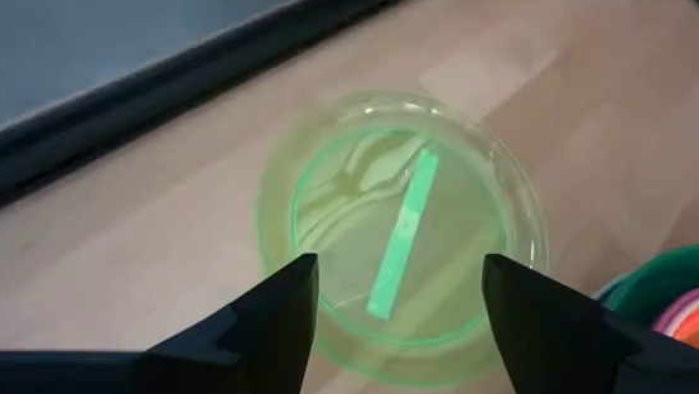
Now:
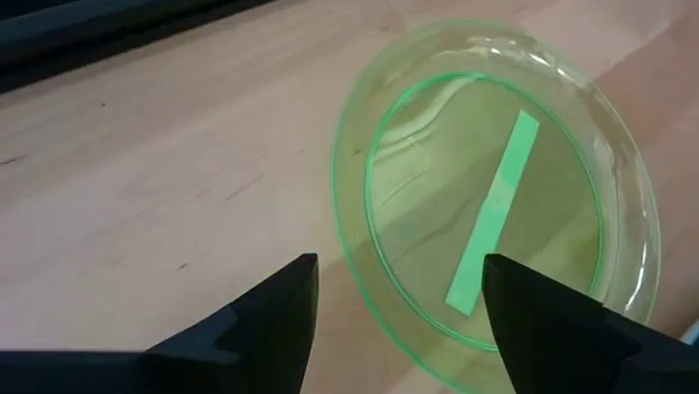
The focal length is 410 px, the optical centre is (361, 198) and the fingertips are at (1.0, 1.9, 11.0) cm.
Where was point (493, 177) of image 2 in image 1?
[400, 209]
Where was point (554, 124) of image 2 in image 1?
[453, 158]
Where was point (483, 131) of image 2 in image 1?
[390, 173]
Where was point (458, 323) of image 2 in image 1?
[380, 327]
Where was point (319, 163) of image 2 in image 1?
[250, 220]
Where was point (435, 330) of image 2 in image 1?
[358, 335]
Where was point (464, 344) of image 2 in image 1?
[387, 343]
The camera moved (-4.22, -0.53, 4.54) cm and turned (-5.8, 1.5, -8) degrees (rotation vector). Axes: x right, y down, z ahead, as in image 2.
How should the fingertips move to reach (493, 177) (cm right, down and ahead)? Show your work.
Match in image 1: (400, 209)
Lens distortion: small
Corrected for the turn = (400, 209) rotated by (5.8, -1.5, 8) degrees = (390, 172)
Parallax in x = 390 - 493 = -103 px
Pixels from centre = 390 - 361 = 29 px
Depth = (focal length * move right - pixels from centre * move ahead) / parallax = (410 * (-4.22) - 29 * 4.54) / (-103) = (-1730.2 - 131.66) / (-103) = -1861.86 / (-103) = 18.1 cm
Right of the camera = (x - centre x) * depth / focal length = (493 - 361) * 18.1 / 410 = 5.8 cm
Down from the camera = (y - centre y) * depth / focal length = (177 - 198) * 18.1 / 410 = -0.9 cm
From the fingertips = (right, down, depth) - fingertips = (5.8, -0.9, 18.1) - (1.0, 1.9, 11.0) = (4.8, -2.8, 7.1) cm
Between the fingers? no
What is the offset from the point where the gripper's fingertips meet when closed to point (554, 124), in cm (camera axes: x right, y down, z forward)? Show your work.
Match in image 1: (453, 158)
Lens distortion: small
Corrected for the turn = (453, 158) rotated by (5.8, -1.5, 8) degrees = (451, 129)
Parallax in x = 451 - 554 = -103 px
Pixels from centre = 451 - 361 = 90 px
Depth = (focal length * move right - pixels from centre * move ahead) / parallax = (410 * (-4.22) - 90 * 4.54) / (-103) = (-1730.2 - 408.6) / (-103) = -2138.8 / (-103) = 20.8 cm
Right of the camera = (x - centre x) * depth / focal length = (554 - 361) * 20.8 / 410 = 9.8 cm
Down from the camera = (y - centre y) * depth / focal length = (124 - 198) * 20.8 / 410 = -3.8 cm
From the fingertips = (right, down, depth) - fingertips = (9.8, -3.8, 20.8) - (1.0, 1.9, 11.0) = (8.8, -5.7, 9.8) cm
Between the fingers? no
